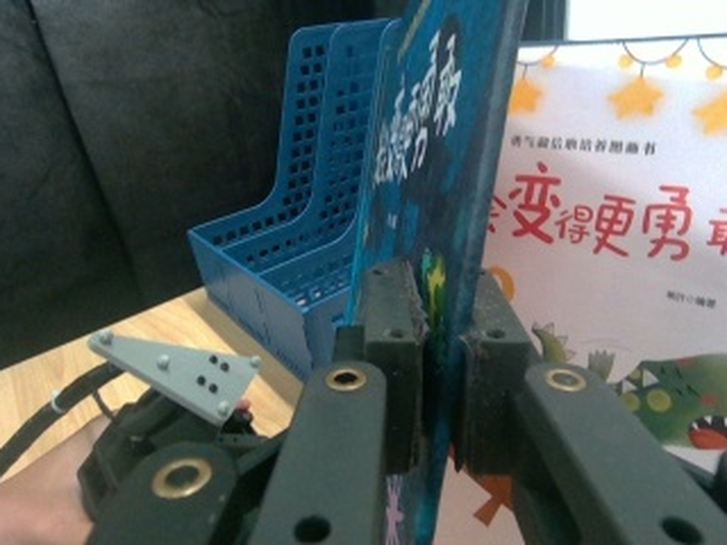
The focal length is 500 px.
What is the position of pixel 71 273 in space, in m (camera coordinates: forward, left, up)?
(1.162, 0.672, -0.003)

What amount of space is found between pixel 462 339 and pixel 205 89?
129.7cm

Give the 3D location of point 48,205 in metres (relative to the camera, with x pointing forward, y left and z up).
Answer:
(1.094, 0.681, 0.146)

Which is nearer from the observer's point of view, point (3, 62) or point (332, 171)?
point (332, 171)

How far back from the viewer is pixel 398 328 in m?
0.08

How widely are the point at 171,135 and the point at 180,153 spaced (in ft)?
0.16

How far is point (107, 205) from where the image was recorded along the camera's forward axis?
1173 millimetres

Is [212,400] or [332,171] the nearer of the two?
[212,400]

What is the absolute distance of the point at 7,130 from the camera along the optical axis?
1.01 metres

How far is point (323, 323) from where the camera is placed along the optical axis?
1.290 feet

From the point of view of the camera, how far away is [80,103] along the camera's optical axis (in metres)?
1.08

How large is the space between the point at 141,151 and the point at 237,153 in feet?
0.78

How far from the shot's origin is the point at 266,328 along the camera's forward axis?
0.46m

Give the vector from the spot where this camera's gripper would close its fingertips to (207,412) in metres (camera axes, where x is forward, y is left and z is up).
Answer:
(0.127, 0.088, -0.061)

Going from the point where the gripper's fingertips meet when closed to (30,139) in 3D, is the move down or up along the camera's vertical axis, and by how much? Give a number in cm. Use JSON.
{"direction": "up", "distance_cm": 28.2}

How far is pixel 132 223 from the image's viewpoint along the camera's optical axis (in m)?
1.22

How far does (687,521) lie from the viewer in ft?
0.15

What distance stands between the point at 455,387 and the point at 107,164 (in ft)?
4.11

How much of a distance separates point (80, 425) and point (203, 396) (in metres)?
0.26

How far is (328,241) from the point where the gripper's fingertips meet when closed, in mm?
471

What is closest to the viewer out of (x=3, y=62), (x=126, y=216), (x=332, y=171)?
(x=332, y=171)

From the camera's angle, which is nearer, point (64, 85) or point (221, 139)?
point (64, 85)

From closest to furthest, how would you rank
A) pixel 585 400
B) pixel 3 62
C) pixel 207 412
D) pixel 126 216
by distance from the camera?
pixel 585 400
pixel 207 412
pixel 3 62
pixel 126 216

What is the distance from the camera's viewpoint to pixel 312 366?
16.01 inches

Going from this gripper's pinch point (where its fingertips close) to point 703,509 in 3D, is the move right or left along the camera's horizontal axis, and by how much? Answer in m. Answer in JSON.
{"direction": "right", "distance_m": 0.020}

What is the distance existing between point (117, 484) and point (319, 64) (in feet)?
1.64

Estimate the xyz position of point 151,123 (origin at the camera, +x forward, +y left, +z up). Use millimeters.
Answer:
(1177, 498, 350)
